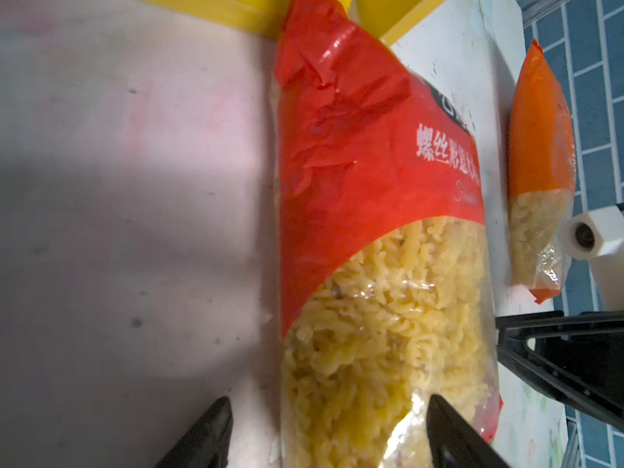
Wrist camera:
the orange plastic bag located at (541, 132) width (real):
0.081 m
